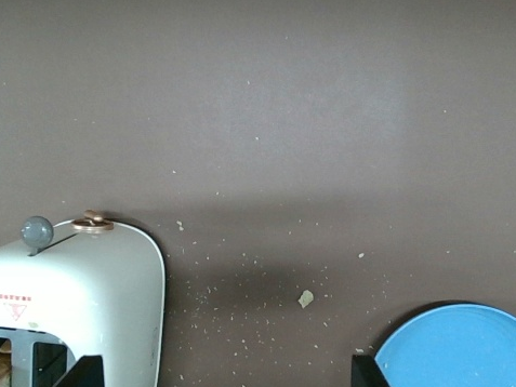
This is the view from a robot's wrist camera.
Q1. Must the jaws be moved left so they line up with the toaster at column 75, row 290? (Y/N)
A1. Y

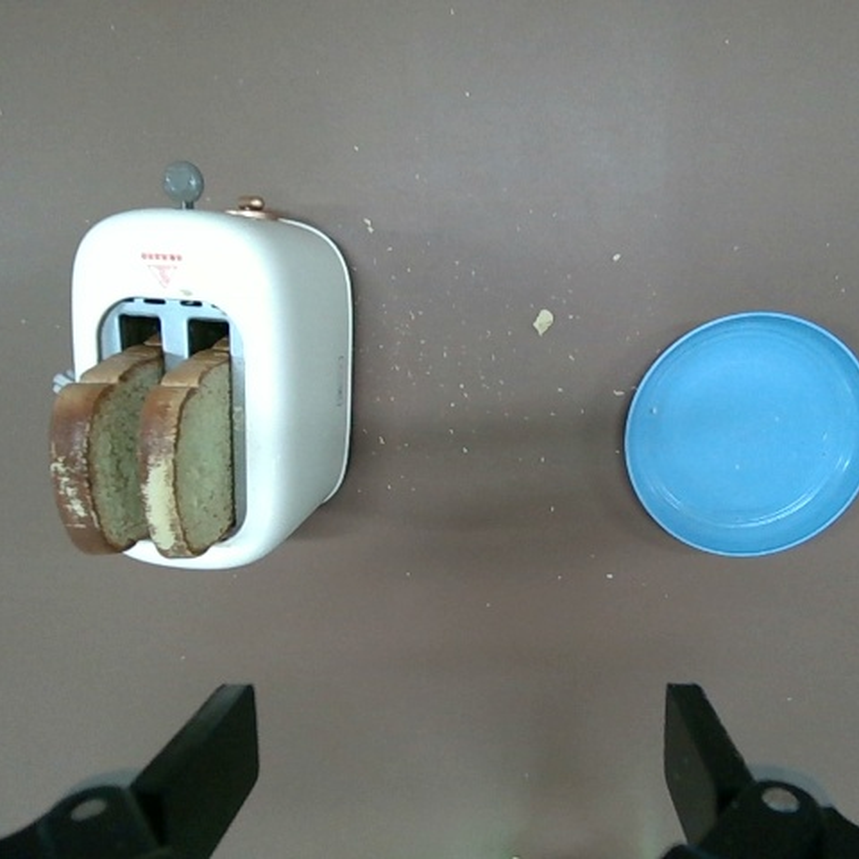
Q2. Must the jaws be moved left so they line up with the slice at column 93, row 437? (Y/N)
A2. Y

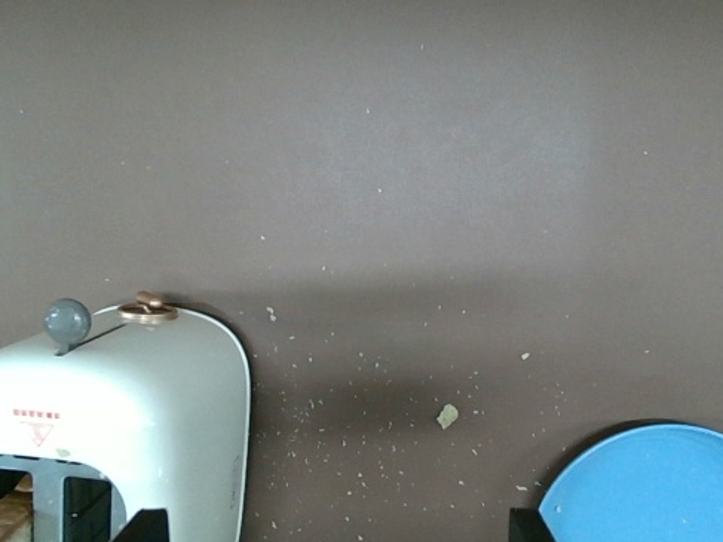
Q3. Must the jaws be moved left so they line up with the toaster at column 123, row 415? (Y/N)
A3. Y

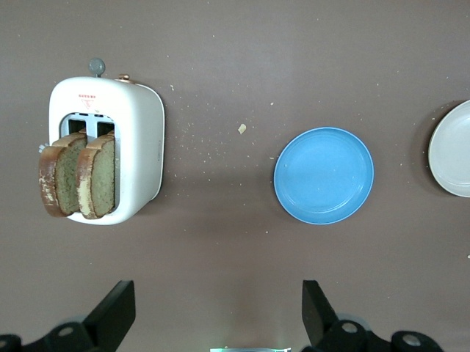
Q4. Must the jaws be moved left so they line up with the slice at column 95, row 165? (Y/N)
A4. Y

